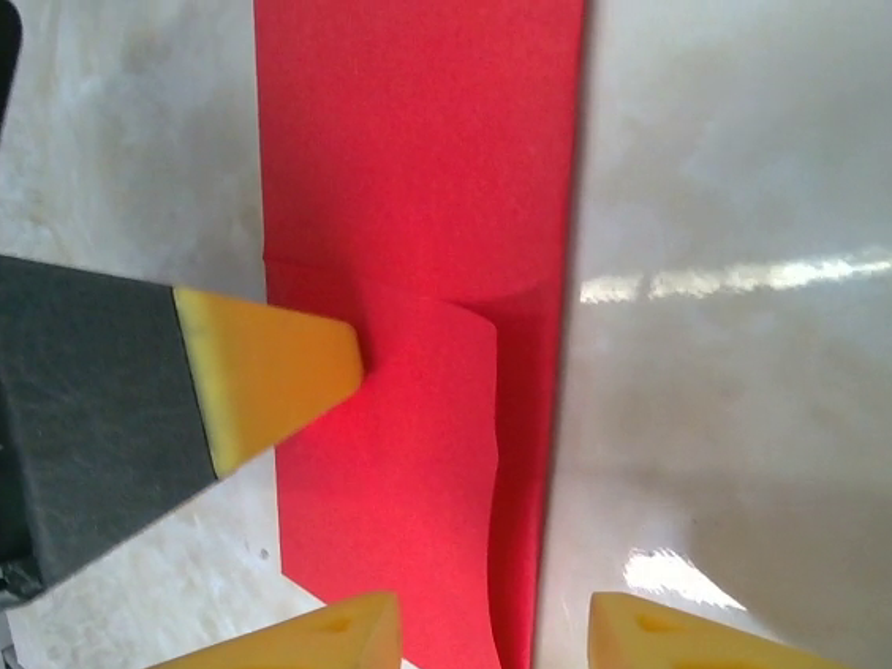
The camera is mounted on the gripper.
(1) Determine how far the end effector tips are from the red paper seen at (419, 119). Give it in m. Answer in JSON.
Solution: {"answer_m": 0.091}
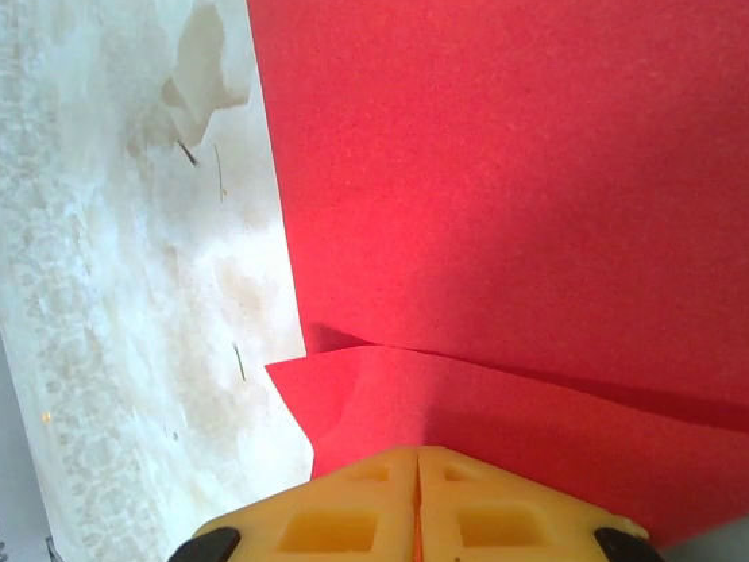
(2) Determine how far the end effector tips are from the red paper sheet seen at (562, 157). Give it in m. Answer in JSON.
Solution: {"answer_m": 0.059}
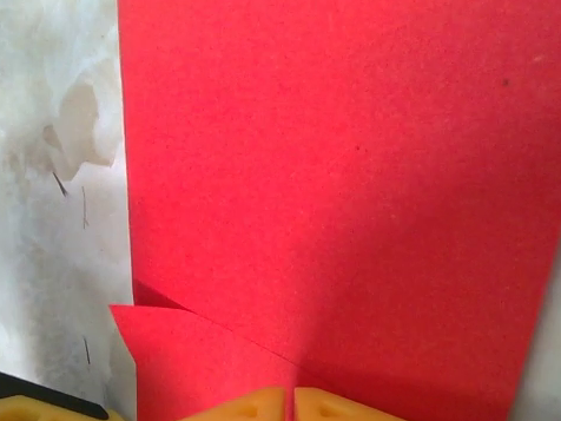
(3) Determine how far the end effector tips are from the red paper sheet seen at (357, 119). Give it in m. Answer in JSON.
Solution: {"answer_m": 0.058}
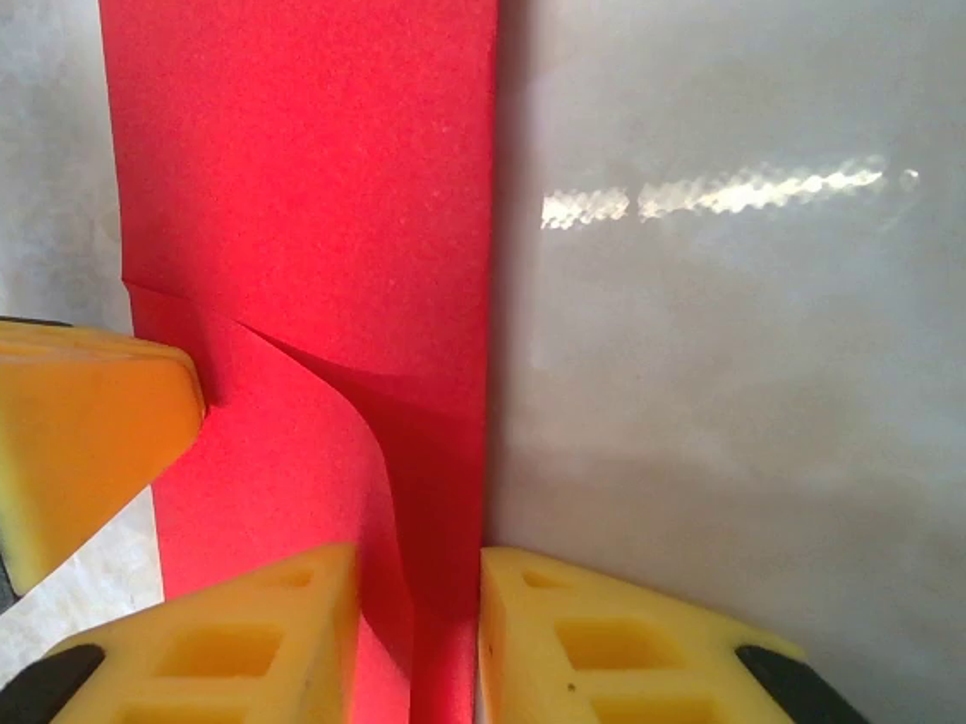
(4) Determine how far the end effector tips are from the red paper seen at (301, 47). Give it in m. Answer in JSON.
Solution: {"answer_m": 0.073}
